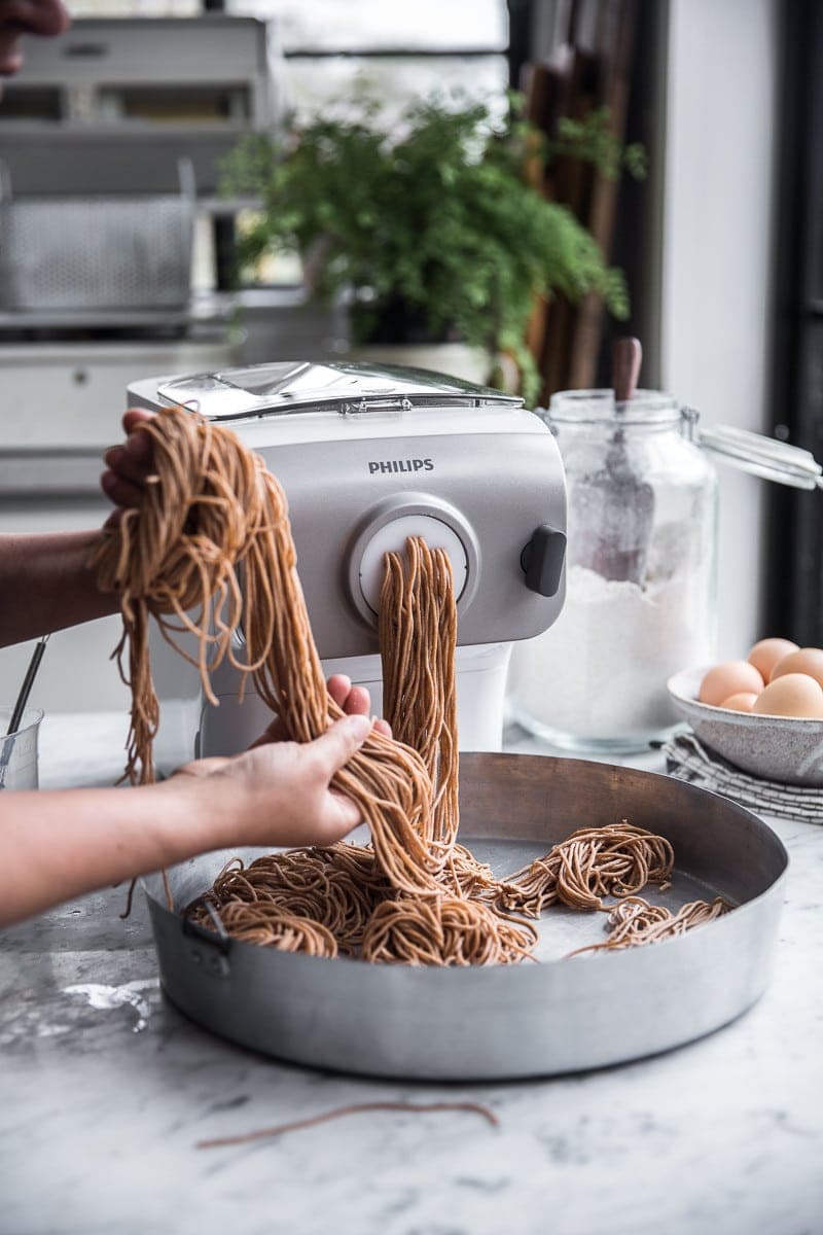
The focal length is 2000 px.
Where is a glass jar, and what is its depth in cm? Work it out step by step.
Pixel: (622, 573)
Opposite edges: (598, 751), (649, 390)
Span in the image = sqrt((649 - 598)**2 + (751 - 390)**2) = 365 px
Actual span ~ 26.4 cm
Depth = focal length * actual span / span in the image = 2000 * 26.4 / 365 = 144.7 cm
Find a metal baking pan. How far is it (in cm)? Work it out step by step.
Pixel: (525, 992)
Opposite edges: (184, 1012), (781, 888)
Span in the image = sqrt((781 - 184)**2 + (1012 - 888)**2) = 610 px
Actual span ~ 30.9 cm
Depth = focal length * actual span / span in the image = 2000 * 30.9 / 610 = 101.3 cm
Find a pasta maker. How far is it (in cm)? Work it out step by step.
Pixel: (384, 499)
Opposite edges: (224, 369), (528, 636)
Span in the image = sqrt((528 - 224)**2 + (636 - 369)**2) = 405 px
Actual span ~ 25.1 cm
Depth = focal length * actual span / span in the image = 2000 * 25.1 / 405 = 124.0 cm
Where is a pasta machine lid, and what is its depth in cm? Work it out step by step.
Pixel: (322, 390)
Opposite edges: (156, 390), (517, 395)
Span in the image = sqrt((517 - 156)**2 + (395 - 390)**2) = 361 px
Actual span ~ 22.8 cm
Depth = focal length * actual span / span in the image = 2000 * 22.8 / 361 = 126.3 cm
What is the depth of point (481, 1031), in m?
0.985
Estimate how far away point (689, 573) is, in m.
1.447
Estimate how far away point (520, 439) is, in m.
1.256
